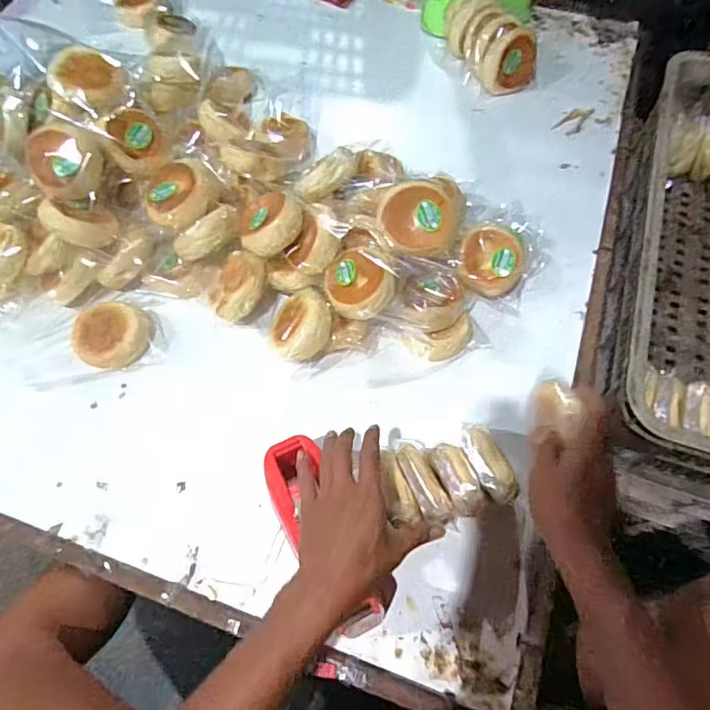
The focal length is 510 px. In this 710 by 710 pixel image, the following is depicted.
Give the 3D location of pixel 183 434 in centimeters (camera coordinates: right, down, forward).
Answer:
(-21.5, 9.9, 64.4)

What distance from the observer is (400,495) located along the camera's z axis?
0.528 m

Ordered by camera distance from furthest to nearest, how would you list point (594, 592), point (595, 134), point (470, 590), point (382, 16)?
point (382, 16) → point (595, 134) → point (470, 590) → point (594, 592)

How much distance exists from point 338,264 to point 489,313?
216 mm

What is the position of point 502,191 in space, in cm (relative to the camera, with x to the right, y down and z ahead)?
(23.9, -26.4, 83.1)

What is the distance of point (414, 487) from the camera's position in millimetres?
527

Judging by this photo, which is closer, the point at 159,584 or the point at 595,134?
the point at 159,584

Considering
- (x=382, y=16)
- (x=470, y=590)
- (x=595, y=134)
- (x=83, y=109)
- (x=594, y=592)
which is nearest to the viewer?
(x=594, y=592)

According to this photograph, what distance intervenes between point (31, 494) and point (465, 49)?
0.968m

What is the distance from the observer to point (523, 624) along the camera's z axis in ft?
1.780

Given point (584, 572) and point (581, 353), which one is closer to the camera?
point (584, 572)

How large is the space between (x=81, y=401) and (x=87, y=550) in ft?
0.604

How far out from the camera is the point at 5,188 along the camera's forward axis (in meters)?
0.664

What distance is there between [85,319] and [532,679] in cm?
65.7

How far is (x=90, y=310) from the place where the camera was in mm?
667

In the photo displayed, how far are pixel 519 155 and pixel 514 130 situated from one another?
54mm

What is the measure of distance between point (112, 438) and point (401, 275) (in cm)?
41.1

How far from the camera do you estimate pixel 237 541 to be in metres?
0.589

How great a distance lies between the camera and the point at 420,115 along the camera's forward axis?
0.900m

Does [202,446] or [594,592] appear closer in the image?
[594,592]

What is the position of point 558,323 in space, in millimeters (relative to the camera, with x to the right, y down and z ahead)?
(273, -42, 689)

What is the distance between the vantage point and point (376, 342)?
2.188ft

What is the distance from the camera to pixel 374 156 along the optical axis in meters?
0.705
